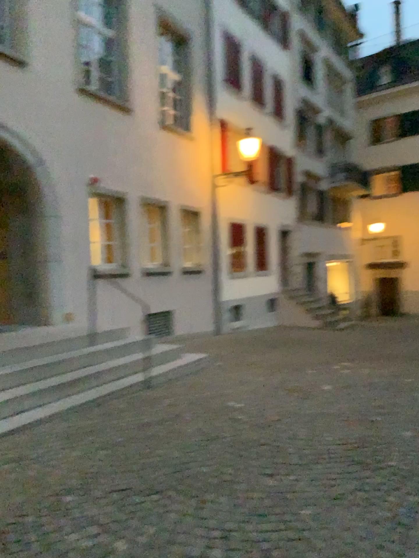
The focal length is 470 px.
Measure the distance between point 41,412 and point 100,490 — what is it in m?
1.66

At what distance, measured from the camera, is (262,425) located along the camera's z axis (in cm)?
440

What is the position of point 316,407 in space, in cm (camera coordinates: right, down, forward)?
(114, 143, 494)

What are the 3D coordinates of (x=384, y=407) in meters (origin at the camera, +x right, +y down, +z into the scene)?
(1.85, 1.42, 4.91)

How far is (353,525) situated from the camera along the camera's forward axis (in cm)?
267

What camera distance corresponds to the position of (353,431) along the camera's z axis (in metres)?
4.23

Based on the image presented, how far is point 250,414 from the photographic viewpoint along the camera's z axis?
15.5ft

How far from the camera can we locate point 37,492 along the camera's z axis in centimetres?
293

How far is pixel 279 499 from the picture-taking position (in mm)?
2957

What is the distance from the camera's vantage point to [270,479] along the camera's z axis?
3.24 metres

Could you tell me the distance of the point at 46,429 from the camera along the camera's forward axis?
13.3 ft

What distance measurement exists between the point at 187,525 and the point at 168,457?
3.17ft

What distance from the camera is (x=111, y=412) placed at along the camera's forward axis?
459 centimetres

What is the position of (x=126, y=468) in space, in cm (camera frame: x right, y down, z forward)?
(-59, 140, 334)
